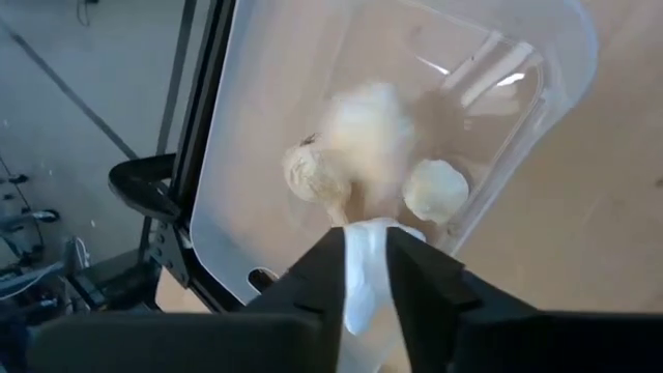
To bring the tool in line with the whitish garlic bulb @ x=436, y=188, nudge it right.
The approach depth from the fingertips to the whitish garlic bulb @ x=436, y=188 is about 8.3 centimeters.
